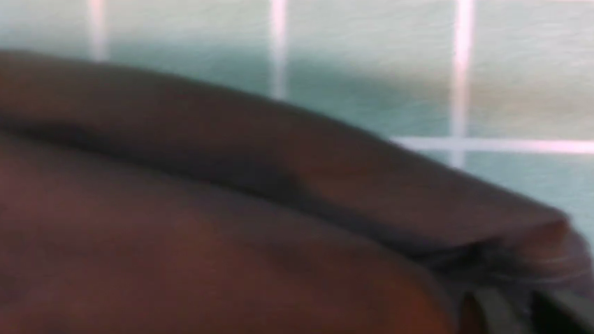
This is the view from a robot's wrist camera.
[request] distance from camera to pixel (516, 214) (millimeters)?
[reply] 156
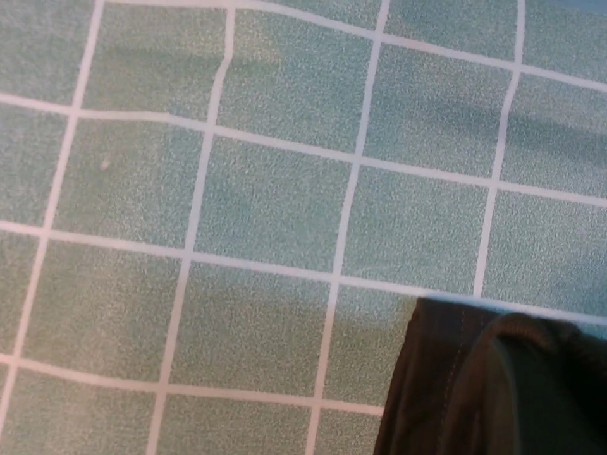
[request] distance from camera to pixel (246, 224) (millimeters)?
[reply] 170
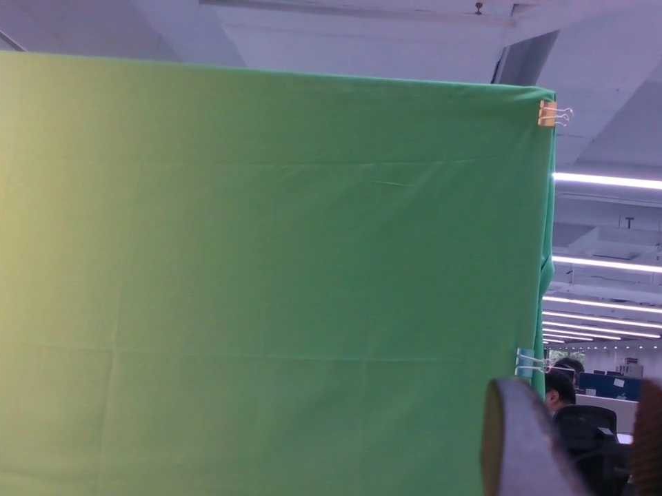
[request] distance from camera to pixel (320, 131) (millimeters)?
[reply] 741
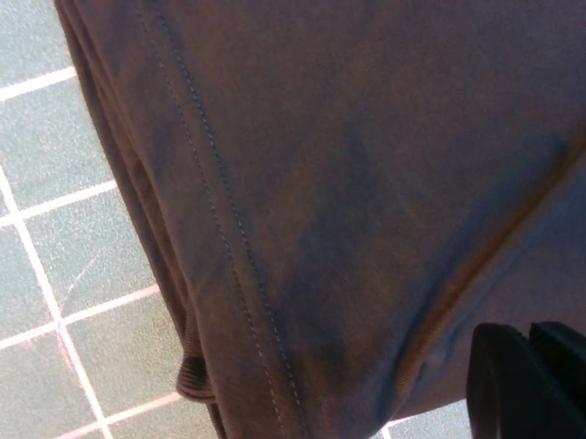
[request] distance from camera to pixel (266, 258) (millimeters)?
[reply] 184
